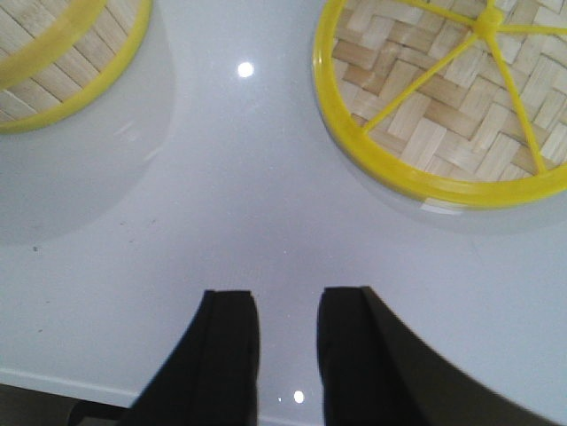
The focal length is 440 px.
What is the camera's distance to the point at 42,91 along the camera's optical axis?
1.010ft

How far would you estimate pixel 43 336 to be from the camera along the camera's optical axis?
11.79 inches

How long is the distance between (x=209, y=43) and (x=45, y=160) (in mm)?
154

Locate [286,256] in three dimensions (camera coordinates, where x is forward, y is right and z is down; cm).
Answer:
(29.7, 0.4, 3.7)

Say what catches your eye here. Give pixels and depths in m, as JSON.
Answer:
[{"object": "flat woven-bamboo lid", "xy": [443, 98], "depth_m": 0.277}]

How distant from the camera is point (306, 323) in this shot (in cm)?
28.5

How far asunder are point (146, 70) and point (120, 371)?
0.727 feet

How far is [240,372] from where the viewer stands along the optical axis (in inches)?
3.19

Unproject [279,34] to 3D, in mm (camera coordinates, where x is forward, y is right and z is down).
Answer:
(342, -1, -131)

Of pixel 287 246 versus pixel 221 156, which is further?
pixel 221 156

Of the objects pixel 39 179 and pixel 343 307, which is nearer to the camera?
pixel 343 307

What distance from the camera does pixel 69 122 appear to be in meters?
0.341

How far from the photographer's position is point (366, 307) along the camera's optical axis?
4.11 inches

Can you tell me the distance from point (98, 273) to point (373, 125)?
21.4 centimetres

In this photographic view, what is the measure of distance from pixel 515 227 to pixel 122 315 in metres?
0.267

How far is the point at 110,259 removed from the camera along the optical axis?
0.309m

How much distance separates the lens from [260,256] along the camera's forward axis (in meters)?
0.299

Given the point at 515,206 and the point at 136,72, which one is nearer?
the point at 515,206
